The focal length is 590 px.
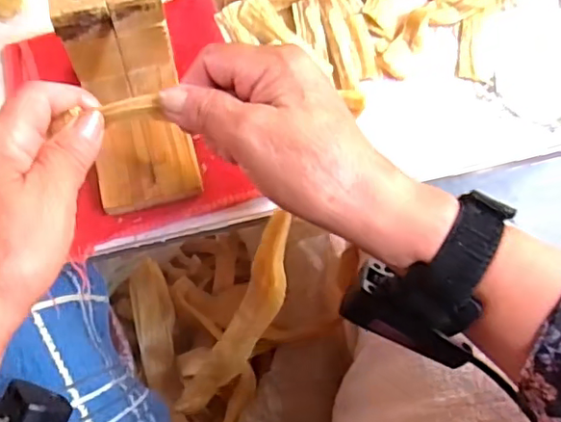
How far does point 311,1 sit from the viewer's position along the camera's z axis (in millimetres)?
392

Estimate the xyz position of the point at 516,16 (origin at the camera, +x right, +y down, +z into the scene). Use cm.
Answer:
(16.4, -13.5, 42.3)

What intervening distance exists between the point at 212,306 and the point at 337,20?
1.015 ft

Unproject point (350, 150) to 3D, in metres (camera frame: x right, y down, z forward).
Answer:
(0.030, -0.026, 0.258)

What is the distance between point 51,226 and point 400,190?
0.155 meters

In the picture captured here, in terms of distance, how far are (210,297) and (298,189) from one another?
1.172 ft

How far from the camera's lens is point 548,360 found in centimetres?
25.8

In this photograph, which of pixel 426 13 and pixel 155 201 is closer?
pixel 155 201

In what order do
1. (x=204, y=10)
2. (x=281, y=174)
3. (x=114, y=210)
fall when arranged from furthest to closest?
1. (x=204, y=10)
2. (x=114, y=210)
3. (x=281, y=174)

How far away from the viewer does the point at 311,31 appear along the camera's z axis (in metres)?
0.395

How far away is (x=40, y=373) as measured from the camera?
1.166 ft

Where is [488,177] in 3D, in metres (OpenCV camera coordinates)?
(0.323, -0.051, 0.939)

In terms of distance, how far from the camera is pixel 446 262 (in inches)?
10.04

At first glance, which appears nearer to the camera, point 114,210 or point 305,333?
point 114,210

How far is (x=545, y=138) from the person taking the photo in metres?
0.392

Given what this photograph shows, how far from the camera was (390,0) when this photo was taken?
405 millimetres

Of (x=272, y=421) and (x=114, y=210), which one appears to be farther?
(x=272, y=421)

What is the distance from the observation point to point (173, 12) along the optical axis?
40.2cm

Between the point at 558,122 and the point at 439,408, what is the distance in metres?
0.200

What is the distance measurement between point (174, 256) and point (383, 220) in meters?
0.421

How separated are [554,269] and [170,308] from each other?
384 mm

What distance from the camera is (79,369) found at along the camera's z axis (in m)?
0.379

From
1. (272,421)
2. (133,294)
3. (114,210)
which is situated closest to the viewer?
(114,210)
